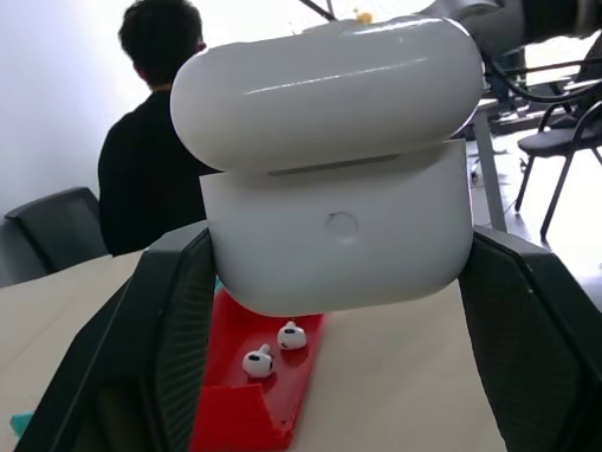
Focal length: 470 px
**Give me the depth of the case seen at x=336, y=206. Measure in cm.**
8.6 cm

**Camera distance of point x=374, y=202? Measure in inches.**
3.4 in

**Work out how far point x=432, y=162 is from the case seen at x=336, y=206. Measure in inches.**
0.7 in

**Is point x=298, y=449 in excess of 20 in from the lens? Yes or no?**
No

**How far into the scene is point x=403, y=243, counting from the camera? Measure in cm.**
8.6 cm

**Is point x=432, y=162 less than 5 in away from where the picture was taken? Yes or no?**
Yes

